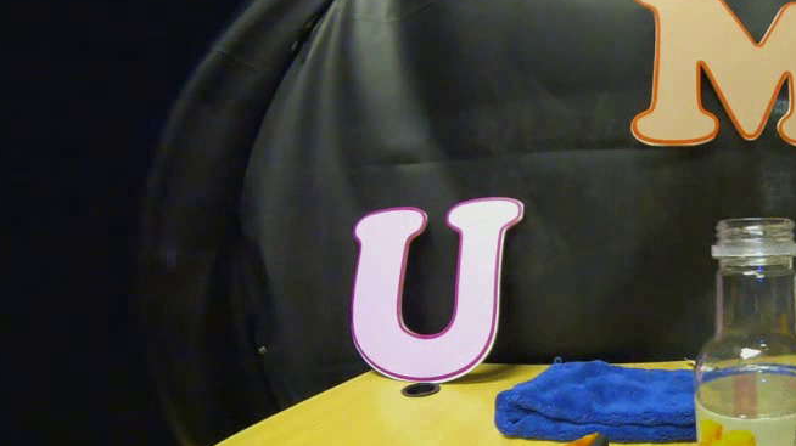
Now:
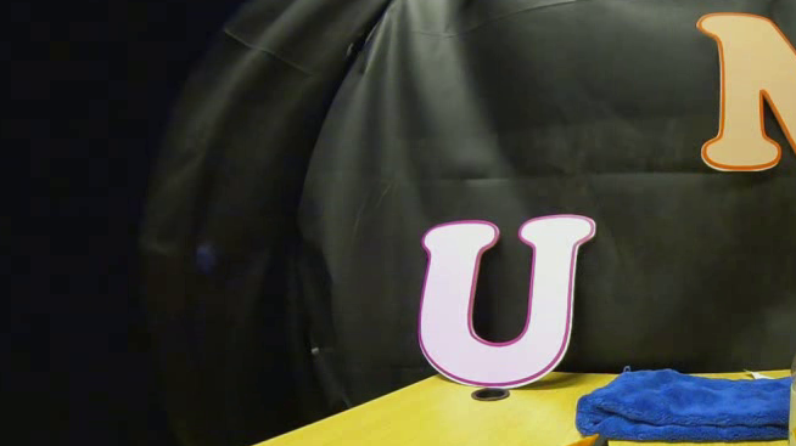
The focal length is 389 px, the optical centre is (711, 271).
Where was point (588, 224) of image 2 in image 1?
[516, 206]
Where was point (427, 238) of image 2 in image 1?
[358, 227]
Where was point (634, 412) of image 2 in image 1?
[554, 410]
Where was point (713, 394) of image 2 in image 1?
[641, 389]
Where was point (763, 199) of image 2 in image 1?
[700, 176]
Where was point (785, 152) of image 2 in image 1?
[723, 125]
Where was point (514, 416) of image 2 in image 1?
[444, 413]
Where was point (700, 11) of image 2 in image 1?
out of view
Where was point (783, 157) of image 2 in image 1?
[721, 130]
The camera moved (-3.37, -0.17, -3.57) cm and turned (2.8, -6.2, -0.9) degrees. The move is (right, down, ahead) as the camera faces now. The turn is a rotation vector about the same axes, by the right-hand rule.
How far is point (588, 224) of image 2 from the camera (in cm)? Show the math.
Match in image 1: (516, 206)
Lens distortion: too large to triangulate
Depth by eye ≈ 55.0 cm
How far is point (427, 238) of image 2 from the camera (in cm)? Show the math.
Match in image 1: (358, 227)
Lens distortion: too large to triangulate
Depth by eye ≈ 49.4 cm
